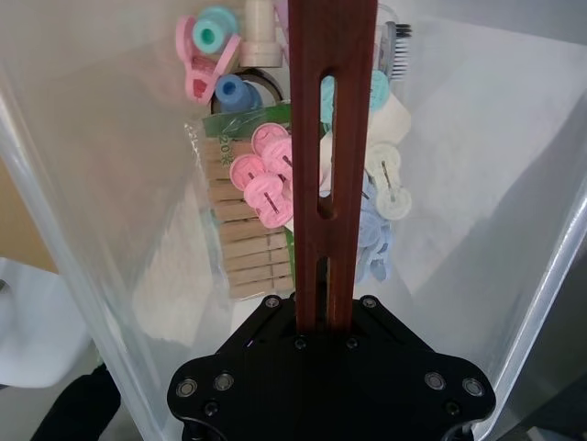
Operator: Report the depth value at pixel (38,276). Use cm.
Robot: It's roughly 58.1 centimetres from the lens.
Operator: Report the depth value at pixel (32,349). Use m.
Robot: About 0.674 metres from the camera.
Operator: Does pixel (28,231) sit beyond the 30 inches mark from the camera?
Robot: No.
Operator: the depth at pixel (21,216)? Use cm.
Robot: 37.5 centimetres.
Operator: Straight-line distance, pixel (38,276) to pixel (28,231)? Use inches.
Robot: Estimated: 9.8 inches.
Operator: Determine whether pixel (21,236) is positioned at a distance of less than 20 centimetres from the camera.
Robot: No.
